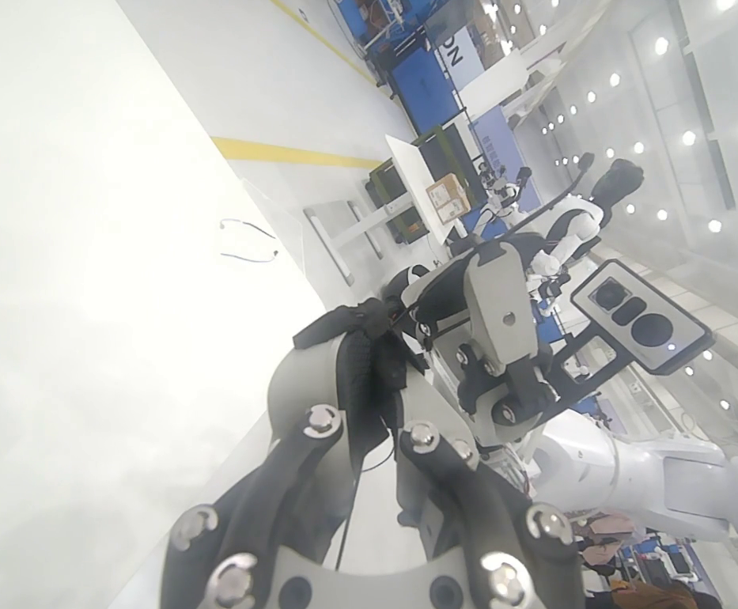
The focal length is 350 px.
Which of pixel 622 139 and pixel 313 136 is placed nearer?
pixel 313 136

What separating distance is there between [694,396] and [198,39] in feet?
23.401

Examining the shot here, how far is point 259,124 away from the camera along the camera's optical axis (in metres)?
2.154

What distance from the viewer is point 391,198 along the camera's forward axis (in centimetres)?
319.8

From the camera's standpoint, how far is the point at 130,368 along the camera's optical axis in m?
0.261

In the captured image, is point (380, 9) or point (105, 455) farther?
point (380, 9)

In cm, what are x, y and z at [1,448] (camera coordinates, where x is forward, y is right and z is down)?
(18.7, -19.6, 7.9)

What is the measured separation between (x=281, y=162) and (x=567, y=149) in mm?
6028

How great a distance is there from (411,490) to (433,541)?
0.040ft

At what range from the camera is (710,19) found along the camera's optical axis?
4.234 m

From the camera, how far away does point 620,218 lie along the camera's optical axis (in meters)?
6.263

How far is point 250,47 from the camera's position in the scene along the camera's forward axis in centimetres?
255.8

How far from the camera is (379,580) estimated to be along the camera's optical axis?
0.056m

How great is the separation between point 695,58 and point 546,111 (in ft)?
7.035

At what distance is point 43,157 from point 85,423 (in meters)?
0.207

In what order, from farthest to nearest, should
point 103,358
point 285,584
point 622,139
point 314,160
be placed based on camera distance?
point 622,139 > point 314,160 > point 103,358 > point 285,584

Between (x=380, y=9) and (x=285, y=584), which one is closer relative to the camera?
(x=285, y=584)

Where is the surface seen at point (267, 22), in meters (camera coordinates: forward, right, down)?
(3.065, -0.778, -2.150)

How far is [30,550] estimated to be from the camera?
17.4 centimetres

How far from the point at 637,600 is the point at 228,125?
4.088m

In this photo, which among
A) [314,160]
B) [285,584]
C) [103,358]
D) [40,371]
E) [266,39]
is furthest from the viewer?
[266,39]

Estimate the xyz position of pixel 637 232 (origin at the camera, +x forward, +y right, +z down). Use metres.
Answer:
(6.143, 4.655, -1.187)

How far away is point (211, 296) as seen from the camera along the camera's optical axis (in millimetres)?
359
